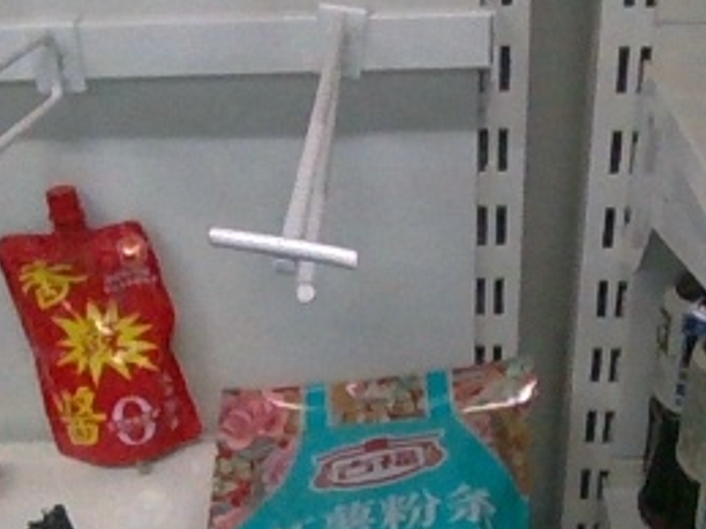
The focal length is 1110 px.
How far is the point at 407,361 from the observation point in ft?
2.313

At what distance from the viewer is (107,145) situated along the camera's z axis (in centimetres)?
63.4

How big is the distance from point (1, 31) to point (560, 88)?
0.307 meters

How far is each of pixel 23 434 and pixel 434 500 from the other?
300 millimetres

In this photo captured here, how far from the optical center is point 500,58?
2.052 feet

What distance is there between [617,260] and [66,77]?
33.5 centimetres

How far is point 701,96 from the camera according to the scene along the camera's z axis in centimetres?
55.5

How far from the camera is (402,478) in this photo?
1.957ft

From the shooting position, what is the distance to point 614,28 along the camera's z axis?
0.607 metres

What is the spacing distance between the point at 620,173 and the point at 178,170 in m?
0.258

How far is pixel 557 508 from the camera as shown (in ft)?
2.481

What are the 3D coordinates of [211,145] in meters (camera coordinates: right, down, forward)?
(-0.080, -0.067, 0.635)

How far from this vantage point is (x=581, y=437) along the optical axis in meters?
0.729

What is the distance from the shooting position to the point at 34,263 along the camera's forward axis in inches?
25.92

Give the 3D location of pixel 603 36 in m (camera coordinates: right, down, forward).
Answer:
(0.140, -0.127, 0.610)

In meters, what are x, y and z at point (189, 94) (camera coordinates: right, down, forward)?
(-0.090, -0.094, 0.619)
